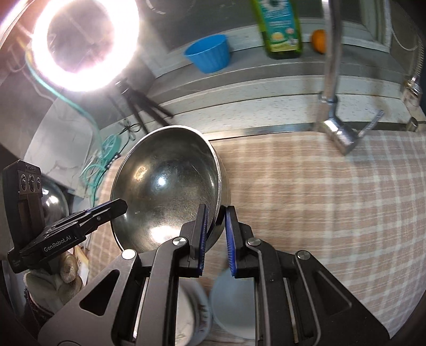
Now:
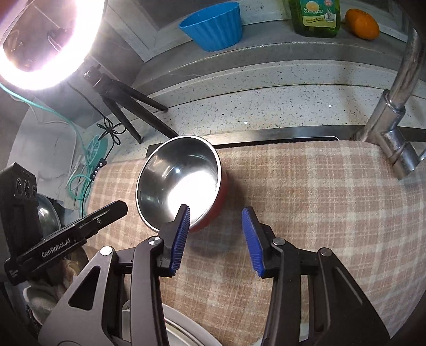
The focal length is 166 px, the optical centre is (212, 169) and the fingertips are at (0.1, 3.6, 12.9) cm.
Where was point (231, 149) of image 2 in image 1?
[216, 143]
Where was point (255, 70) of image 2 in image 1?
[238, 87]
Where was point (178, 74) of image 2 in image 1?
[182, 89]
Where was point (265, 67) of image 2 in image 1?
[245, 85]
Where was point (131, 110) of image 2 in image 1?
[147, 115]
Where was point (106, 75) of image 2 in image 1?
[130, 85]
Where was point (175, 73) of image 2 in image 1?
[180, 88]
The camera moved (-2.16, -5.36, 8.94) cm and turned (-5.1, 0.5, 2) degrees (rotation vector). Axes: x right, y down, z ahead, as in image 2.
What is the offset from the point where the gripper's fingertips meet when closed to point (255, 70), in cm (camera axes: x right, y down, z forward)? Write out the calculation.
Same point in image 1: (238, 87)
Lens distortion: too large to triangulate
Depth by eye ≈ 21.7 cm
Right of the camera ≈ 6.8 cm
Down from the camera ≈ -15.4 cm
From the fingertips = (right, down, depth) − fingertips = (6.8, -15.4, 21.7) − (0.1, 3.6, 12.9) = (6.7, -19.0, 8.8) cm
If I closed now, would that point be between the fingertips? no
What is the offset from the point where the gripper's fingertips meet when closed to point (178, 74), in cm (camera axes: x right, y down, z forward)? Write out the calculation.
Same point in image 1: (182, 89)
Lens distortion: too large to triangulate
Depth by eye ≈ 25.4 cm
Right of the camera ≈ -5.9 cm
Down from the camera ≈ -16.9 cm
From the fingertips = (right, down, depth) − fingertips = (-5.9, -16.9, 25.4) − (0.1, 3.6, 12.9) = (-6.0, -20.5, 12.5) cm
If I closed now, would that point be between the fingertips? no
